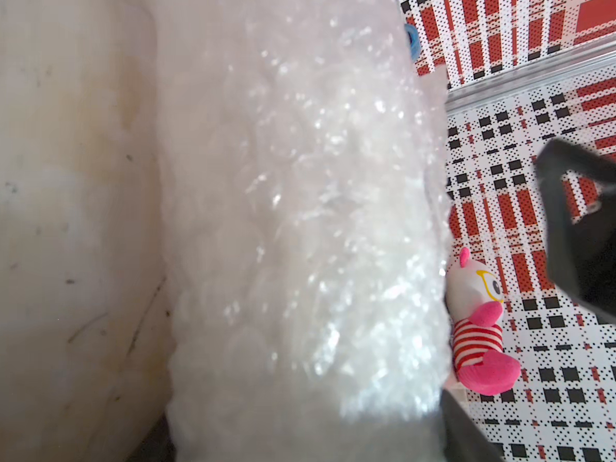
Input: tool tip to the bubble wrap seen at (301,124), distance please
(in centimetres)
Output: Approximately 7.3 cm
